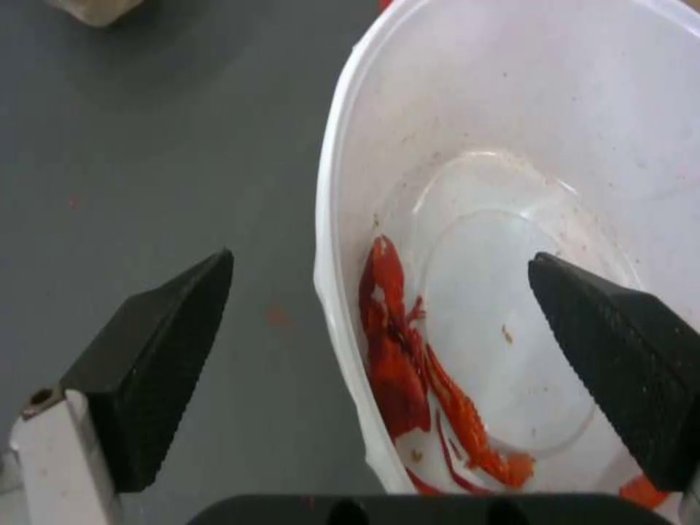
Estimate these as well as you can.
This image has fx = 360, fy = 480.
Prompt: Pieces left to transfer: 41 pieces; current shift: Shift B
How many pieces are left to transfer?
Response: There are 41 pieces left to transfer.

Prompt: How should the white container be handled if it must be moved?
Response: It should be kept upright and moved gently so that its contents do not spill.

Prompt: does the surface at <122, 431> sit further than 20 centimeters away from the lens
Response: No

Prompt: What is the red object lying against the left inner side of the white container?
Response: A crayfish, apparently cooked

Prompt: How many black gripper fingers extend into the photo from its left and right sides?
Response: Two fingers

